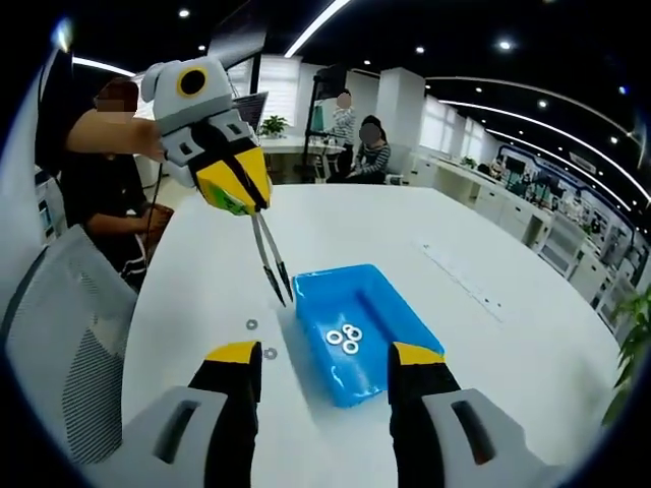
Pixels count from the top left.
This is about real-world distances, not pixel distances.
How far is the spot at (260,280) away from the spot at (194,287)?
~10.9 cm
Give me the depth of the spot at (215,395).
~5.5 cm
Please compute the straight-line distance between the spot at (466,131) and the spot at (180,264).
~706.4 cm
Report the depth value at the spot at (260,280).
~32.4 cm
